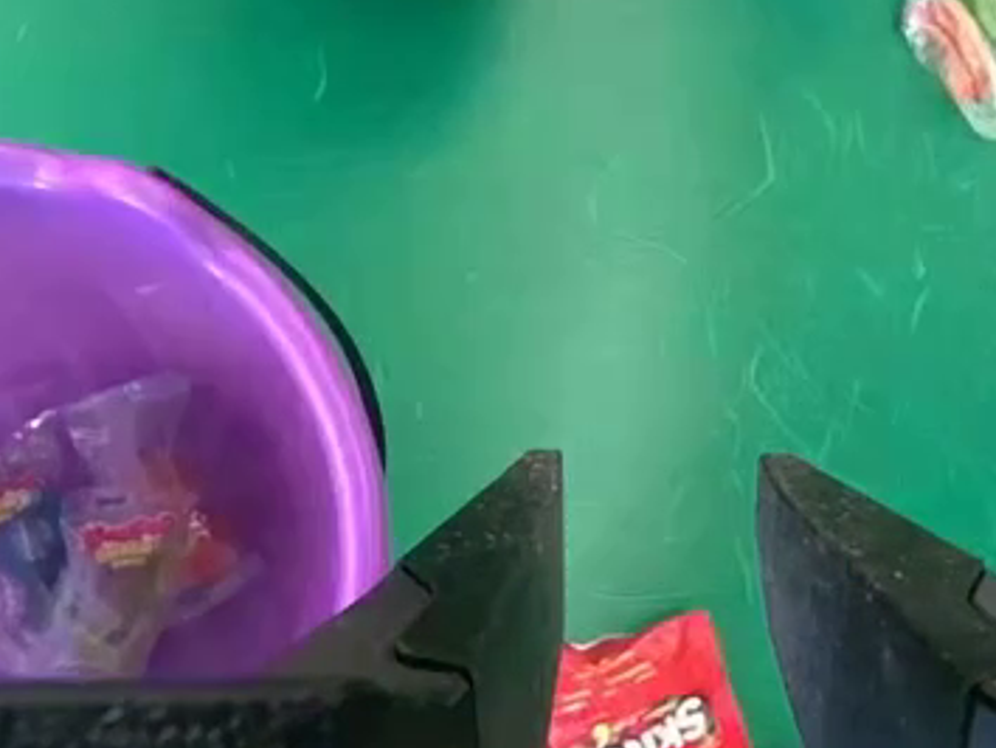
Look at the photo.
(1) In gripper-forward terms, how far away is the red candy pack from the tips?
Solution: 145 mm
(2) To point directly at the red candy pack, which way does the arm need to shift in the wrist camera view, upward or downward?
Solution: Down
